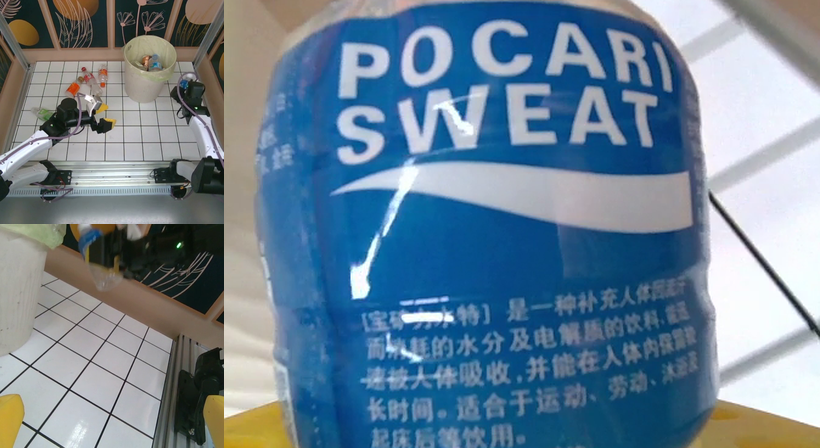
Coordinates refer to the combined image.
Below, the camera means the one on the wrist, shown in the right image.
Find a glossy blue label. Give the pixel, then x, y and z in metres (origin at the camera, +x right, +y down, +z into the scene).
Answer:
(509,343), at (-0.002, 0.014, 0.056)

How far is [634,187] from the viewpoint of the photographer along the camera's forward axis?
64 mm

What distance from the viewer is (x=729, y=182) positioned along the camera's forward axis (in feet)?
1.003

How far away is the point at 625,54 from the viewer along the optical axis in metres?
0.067

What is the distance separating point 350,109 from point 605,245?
0.120 ft

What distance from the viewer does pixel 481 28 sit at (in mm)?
61

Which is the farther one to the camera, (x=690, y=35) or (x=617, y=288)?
(x=690, y=35)

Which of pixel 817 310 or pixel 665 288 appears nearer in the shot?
pixel 665 288

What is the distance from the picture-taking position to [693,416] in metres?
0.067

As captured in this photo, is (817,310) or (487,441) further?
(817,310)

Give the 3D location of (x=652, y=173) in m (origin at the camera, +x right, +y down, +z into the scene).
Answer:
(0.018, -0.007, 0.066)

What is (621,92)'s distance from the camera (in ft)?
0.215

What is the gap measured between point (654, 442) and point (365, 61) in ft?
0.202

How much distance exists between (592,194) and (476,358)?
0.080ft

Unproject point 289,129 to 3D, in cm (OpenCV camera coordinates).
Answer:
(-3.1, -1.3, 6.3)

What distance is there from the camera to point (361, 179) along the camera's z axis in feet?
0.193

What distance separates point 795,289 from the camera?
0.880ft

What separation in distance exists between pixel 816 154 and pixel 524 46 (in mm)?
295
